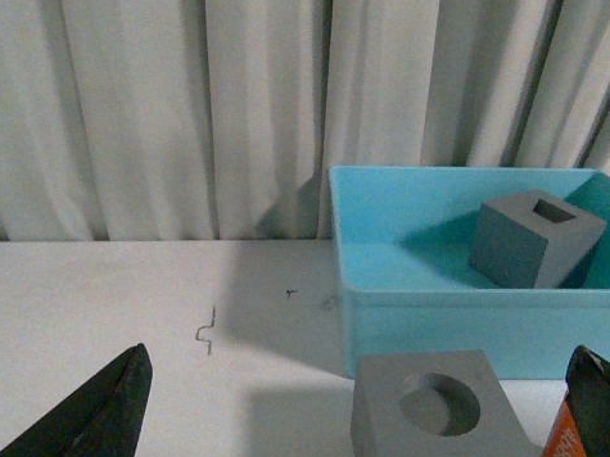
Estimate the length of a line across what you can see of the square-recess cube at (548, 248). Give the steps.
True span: about 12.1 cm
Edges: (478, 221), (589, 265)
Span in pixels = sqrt((589 - 478)^2 + (265 - 221)^2) = 119 px
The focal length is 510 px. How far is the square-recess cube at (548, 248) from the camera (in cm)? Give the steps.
Depth = focal length * true span / span in pixels = 510 * 12.1 / 119 = 51.9 cm
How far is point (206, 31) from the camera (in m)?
0.50
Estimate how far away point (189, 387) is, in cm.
43.4
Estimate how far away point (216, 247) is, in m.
0.62
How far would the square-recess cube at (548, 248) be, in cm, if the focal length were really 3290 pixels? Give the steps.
Depth = focal length * true span / span in pixels = 3290 * 12.1 / 119 = 334.5 cm
